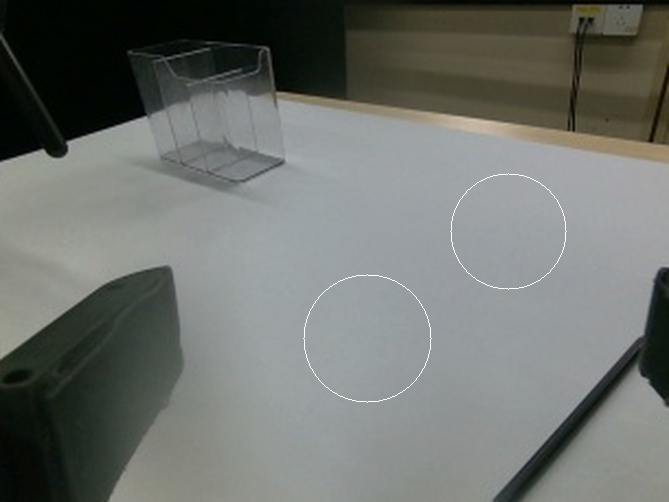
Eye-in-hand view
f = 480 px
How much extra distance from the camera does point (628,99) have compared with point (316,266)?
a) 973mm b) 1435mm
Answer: a
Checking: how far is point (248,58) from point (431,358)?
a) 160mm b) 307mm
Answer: b
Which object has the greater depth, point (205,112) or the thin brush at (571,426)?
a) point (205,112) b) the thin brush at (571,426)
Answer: a
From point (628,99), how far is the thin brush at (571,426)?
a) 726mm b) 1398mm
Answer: b
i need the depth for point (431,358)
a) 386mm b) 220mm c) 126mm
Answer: b
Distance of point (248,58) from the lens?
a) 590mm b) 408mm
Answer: b
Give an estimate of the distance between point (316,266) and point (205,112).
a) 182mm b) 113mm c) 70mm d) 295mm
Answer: a
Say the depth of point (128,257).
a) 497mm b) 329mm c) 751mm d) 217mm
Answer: b
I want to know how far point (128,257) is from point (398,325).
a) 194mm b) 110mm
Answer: a
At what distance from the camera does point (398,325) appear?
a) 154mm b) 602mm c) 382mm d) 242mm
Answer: d
